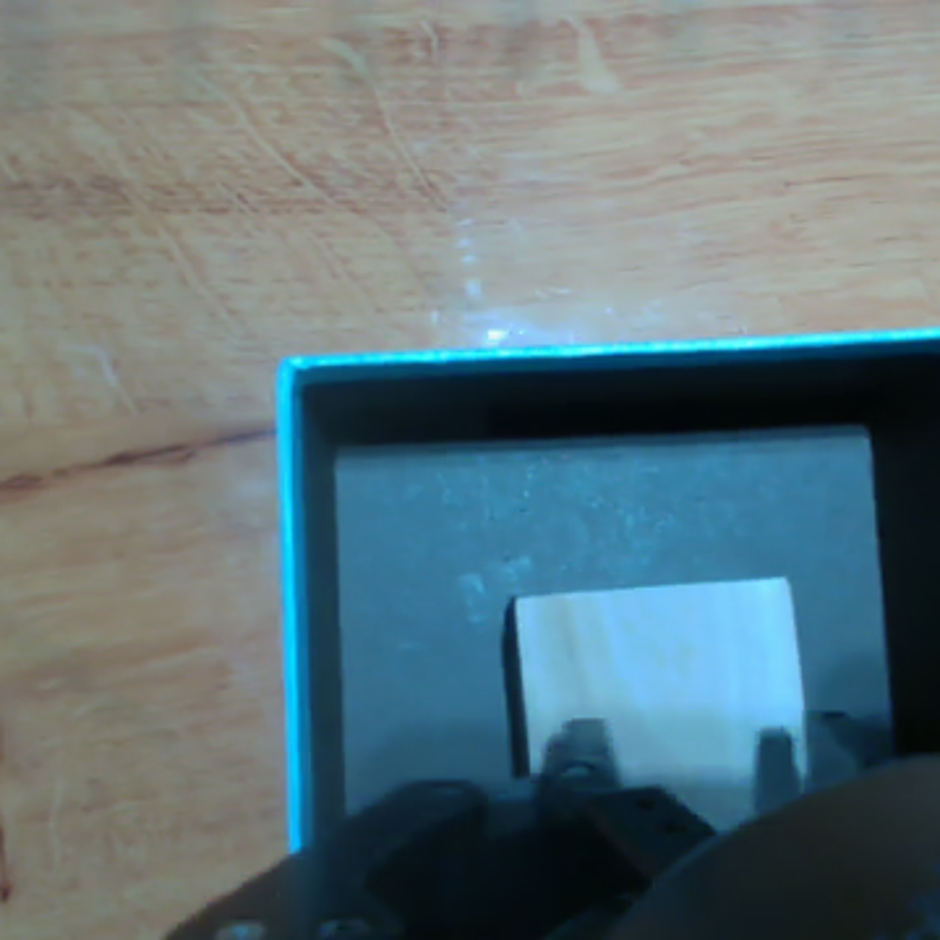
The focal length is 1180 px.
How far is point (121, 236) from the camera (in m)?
0.32
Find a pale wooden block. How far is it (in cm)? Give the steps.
Position in the image: (672, 661)
Edges: (527, 717), (803, 697)
Span in the image = √((803 − 527)² + (717 − 697)²) = 277 px
Real span ≈ 5.7 cm
Distance from the camera = focal length × real span ÷ span in the image = 1180 × 5.7 ÷ 277 = 24.3 cm
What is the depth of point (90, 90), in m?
0.32
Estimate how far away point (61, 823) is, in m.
0.30
